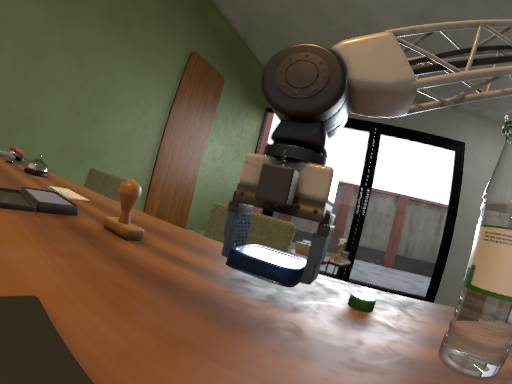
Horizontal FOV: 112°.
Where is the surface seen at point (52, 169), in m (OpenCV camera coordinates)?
(-1.320, -0.146, 1.338)

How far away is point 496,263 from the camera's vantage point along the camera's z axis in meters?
0.122

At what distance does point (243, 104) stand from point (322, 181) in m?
3.277

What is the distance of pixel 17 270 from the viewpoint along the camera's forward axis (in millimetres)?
125

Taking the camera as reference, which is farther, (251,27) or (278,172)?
(251,27)

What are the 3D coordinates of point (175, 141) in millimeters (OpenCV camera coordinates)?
(-753, -472, 2341)

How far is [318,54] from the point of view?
0.776 feet

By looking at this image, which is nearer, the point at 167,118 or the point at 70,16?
the point at 70,16

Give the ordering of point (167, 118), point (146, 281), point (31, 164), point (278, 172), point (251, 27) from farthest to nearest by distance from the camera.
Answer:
1. point (251, 27)
2. point (167, 118)
3. point (31, 164)
4. point (278, 172)
5. point (146, 281)

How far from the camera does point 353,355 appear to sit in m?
0.151

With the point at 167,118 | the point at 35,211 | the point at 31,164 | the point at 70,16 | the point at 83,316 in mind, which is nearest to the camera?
the point at 83,316

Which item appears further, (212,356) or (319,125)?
(319,125)

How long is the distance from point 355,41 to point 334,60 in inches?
1.47

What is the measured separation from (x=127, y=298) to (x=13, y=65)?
1.697 m

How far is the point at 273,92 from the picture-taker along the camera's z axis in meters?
0.248

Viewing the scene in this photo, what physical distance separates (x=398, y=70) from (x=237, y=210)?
22.2 cm

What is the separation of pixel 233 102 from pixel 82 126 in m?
1.960

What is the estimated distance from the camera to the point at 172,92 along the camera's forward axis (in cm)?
216.9

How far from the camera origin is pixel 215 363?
11.9 cm

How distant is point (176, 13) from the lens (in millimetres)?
1903

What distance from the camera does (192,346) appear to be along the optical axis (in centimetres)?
13.0

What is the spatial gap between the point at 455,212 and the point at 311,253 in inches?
140.35

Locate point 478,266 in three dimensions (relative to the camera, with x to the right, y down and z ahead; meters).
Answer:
(0.162, 0.054, 0.137)
